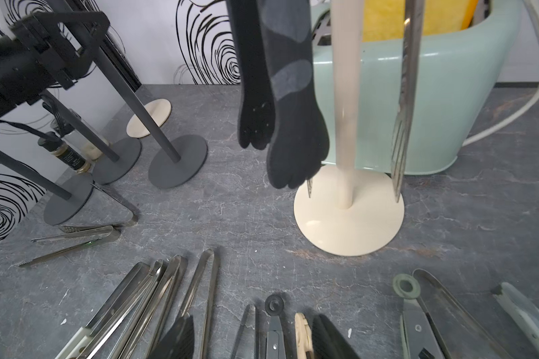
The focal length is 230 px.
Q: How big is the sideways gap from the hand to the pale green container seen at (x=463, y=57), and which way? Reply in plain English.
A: Roughly 6.7 in to the right for the pale green container.
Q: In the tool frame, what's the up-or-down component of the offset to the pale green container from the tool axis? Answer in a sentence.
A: Go 4.0 in up.
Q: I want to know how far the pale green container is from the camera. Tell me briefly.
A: About 7.2 in from the camera.
